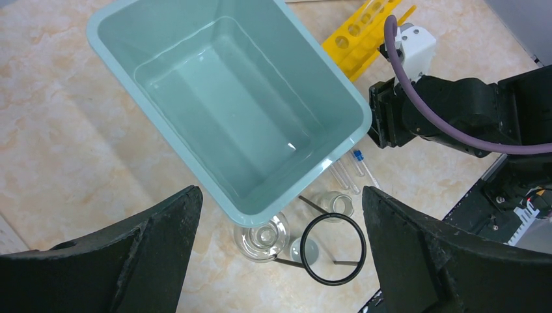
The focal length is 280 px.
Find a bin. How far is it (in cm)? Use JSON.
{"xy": [163, 39], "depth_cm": 38.8}
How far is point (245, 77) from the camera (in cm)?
47.0
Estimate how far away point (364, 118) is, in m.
0.340
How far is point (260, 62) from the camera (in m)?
0.460
